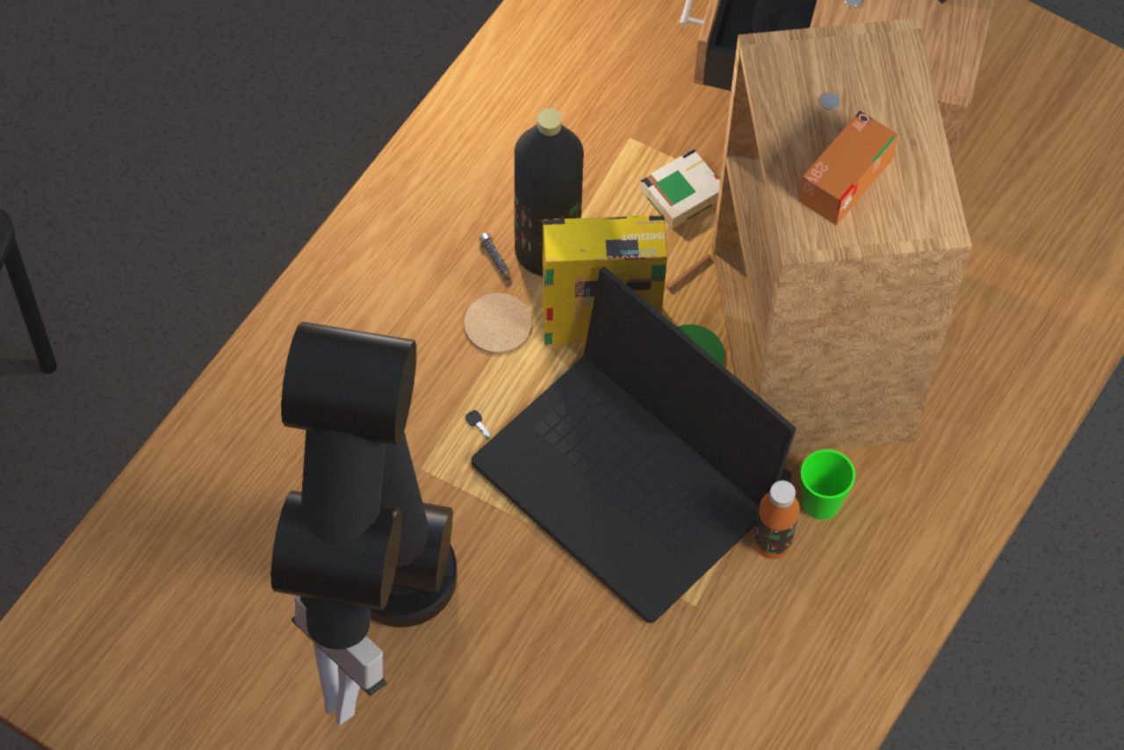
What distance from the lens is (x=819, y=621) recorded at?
3.247 metres

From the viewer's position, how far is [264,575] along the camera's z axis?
3.266 metres

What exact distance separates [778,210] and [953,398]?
0.560 metres

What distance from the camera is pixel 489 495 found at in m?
3.322

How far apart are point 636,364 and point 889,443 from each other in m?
0.347

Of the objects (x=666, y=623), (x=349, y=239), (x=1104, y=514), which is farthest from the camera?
(x=1104, y=514)

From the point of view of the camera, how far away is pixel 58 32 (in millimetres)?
4721

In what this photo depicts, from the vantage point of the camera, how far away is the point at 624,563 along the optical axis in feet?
10.719

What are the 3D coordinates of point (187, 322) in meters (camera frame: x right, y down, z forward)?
(-0.636, -0.089, 4.443)

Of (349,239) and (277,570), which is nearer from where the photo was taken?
(277,570)

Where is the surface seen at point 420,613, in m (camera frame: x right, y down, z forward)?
(-0.174, 0.293, 3.210)

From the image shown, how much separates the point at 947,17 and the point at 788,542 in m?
0.716

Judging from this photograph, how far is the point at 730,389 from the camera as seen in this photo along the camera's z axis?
3186mm

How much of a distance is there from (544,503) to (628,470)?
116mm

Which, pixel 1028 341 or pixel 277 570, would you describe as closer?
pixel 277 570

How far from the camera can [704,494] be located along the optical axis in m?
3.312

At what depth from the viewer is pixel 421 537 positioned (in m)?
3.073
